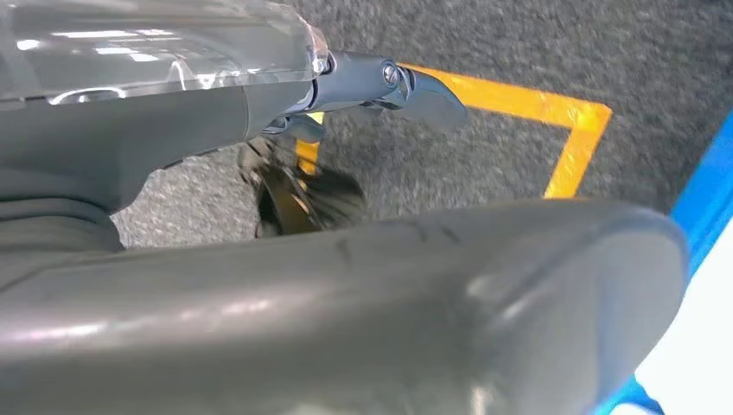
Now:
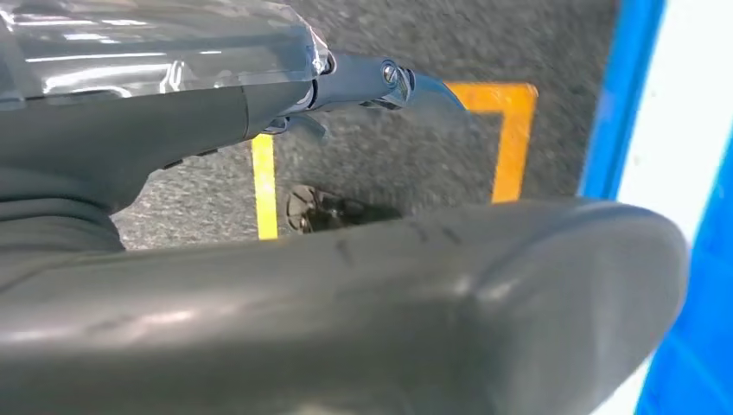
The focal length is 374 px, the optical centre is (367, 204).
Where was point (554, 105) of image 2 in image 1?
[624, 131]
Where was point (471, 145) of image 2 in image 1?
[529, 155]
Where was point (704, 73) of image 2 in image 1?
out of view
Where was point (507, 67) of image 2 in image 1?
[587, 84]
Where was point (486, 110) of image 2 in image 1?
[555, 123]
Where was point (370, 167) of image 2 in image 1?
[423, 155]
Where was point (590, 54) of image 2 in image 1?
[680, 86]
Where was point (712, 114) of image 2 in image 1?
out of view
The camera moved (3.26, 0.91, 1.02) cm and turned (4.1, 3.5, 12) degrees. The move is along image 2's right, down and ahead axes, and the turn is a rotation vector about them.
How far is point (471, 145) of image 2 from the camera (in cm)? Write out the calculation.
Same point in image 1: (529, 155)
Lens distortion: small
With the camera's turn undone = (529, 155) rotated by (-4.1, -3.5, -12) degrees = (491, 154)
Parallax in x = 491 − 471 = 20 px
Pixels from centre = 491 − 367 = 124 px
Depth = (focal length × move right − pixels from centre × move ahead) ÷ parallax = (374 × 3.26 − 124 × 1.02) ÷ 20 = (1219.24 − 126.48) ÷ 20 = 1092.76 ÷ 20 = 54.6 cm
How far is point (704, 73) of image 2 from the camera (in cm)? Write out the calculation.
Same point in image 1: out of view, so can't triangulate
Depth ≈ 48.5 cm
